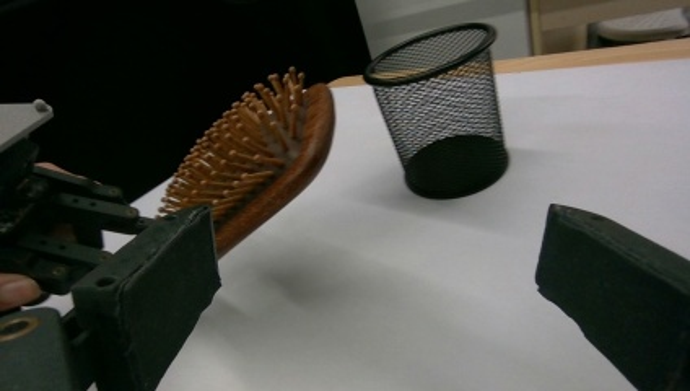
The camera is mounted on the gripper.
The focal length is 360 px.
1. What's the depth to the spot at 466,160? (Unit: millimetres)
243 millimetres.
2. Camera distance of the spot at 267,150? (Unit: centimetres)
The camera is 19.0 centimetres from the spot at 267,150.
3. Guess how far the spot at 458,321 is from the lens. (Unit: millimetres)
Depth: 181 millimetres.
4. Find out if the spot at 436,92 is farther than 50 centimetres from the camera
No
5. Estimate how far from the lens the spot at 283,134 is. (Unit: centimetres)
Somewhere near 18.8 centimetres.
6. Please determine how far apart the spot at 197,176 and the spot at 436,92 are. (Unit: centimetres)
I get 15.6 centimetres.
